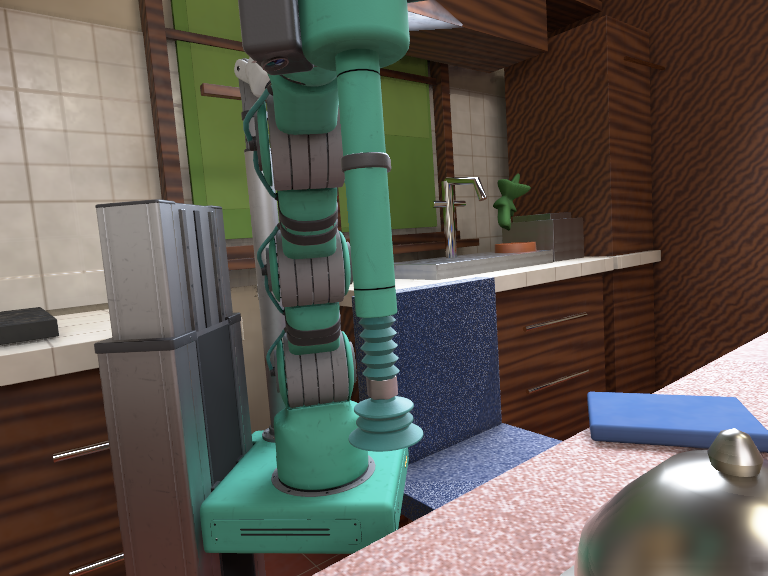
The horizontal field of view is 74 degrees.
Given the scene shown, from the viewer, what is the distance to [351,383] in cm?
80.1

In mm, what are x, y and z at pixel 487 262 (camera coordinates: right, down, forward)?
(421, -104, 2064)

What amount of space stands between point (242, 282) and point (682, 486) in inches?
77.55

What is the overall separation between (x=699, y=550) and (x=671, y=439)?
0.459 metres

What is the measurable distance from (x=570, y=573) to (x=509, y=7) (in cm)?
246.3

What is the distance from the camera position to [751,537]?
0.931ft

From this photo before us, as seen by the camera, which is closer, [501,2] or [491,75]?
[501,2]

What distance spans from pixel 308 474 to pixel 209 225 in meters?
0.445

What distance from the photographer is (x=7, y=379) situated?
3.242ft

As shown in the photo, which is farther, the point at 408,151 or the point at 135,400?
the point at 408,151

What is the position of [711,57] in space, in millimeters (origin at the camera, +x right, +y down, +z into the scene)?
(1569, -1104, 2431)

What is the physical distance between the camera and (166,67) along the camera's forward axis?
6.047 feet

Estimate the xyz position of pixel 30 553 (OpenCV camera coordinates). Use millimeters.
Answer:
(-735, 552, 1055)

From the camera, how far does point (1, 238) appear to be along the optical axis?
162.1 centimetres

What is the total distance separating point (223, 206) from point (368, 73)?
77.00 inches

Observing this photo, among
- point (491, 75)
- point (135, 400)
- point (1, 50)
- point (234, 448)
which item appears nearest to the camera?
point (135, 400)

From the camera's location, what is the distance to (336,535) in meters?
0.740

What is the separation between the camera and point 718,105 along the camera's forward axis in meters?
2.432

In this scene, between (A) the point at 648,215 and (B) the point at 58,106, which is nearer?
(B) the point at 58,106

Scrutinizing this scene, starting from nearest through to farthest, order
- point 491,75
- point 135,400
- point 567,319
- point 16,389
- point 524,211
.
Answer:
1. point 135,400
2. point 16,389
3. point 567,319
4. point 524,211
5. point 491,75

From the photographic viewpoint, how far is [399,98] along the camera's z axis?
101.39 inches

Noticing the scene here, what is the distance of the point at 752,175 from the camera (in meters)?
2.359

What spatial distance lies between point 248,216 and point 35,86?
0.814m
